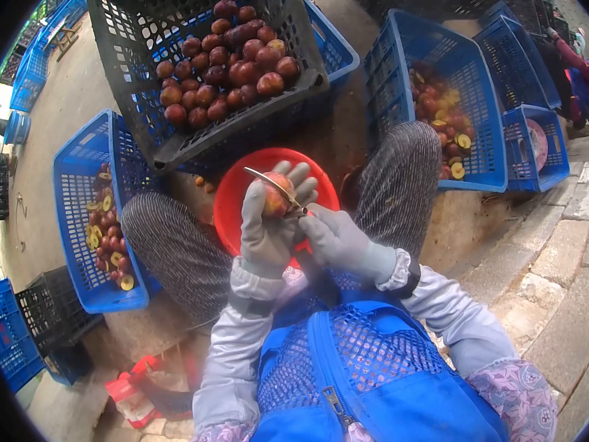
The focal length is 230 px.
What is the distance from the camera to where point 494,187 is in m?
0.434

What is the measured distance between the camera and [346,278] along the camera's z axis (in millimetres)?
360

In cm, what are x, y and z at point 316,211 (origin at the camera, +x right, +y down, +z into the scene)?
(2.6, -1.2, 27.4)

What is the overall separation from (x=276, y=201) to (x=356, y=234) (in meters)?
0.106

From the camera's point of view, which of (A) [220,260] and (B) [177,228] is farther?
(A) [220,260]

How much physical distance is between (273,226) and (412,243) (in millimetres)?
225

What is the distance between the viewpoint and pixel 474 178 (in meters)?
0.564

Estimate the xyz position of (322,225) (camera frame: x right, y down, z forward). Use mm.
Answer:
(33, 5, 260)

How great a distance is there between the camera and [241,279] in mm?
264

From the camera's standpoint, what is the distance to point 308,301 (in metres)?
0.347

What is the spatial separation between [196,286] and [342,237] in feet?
0.811

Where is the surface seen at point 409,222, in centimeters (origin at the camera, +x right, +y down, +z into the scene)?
(17.9, 0.3, 32.1)

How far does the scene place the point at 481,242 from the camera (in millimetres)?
748

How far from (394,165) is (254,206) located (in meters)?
0.218

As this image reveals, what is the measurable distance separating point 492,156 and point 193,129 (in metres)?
0.888

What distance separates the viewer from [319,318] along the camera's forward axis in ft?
0.660

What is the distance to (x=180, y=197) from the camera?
76.7 cm

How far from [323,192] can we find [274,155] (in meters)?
0.141

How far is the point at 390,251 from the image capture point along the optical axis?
0.919ft
